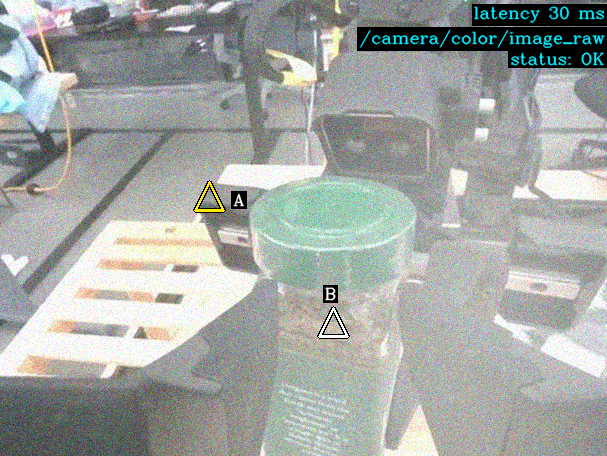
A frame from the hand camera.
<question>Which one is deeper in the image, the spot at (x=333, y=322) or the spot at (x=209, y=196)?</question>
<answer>The spot at (x=209, y=196) is further.</answer>
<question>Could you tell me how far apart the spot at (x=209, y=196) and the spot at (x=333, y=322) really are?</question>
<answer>About 0.12 metres apart.</answer>
